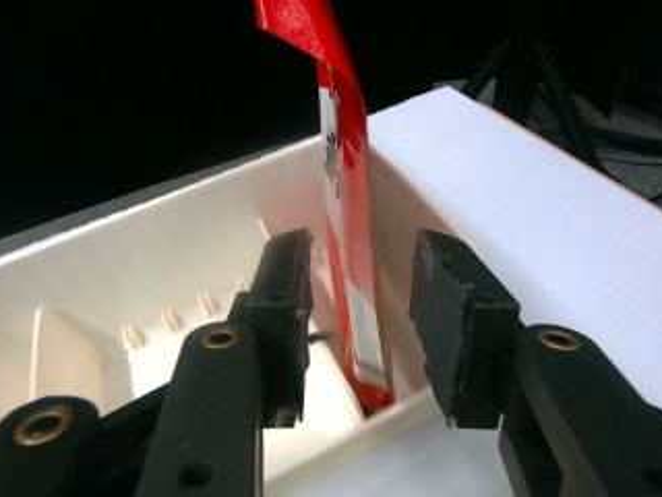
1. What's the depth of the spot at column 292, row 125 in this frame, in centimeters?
125.5 cm
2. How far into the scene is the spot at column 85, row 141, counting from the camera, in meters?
1.051 m
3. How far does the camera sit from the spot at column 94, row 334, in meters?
0.263 m
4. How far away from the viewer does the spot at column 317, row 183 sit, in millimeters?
268 mm
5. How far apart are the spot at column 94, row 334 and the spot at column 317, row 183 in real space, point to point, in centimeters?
16.1 cm
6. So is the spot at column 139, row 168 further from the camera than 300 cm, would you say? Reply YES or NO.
NO
